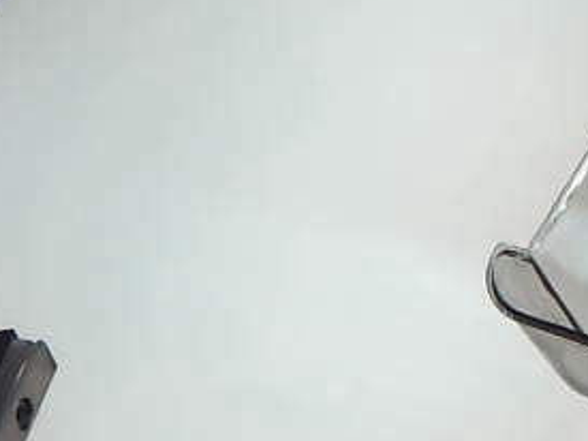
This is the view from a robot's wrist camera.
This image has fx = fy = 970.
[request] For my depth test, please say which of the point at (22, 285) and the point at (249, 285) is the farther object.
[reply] The point at (22, 285) is further away.
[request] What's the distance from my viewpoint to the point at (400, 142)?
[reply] Depth: 430 mm.
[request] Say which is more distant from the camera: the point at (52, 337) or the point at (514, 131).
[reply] Looks like the point at (52, 337).
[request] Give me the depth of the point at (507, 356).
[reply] I'd say 325 mm.
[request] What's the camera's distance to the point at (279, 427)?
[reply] Estimated at 363 mm.
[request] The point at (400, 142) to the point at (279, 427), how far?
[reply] Looks like 141 mm.
